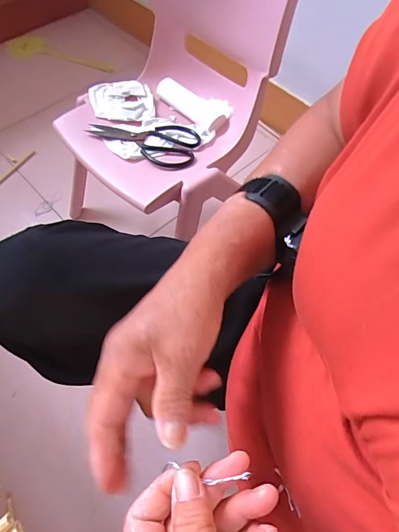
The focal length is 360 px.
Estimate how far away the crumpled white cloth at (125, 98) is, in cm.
70.8
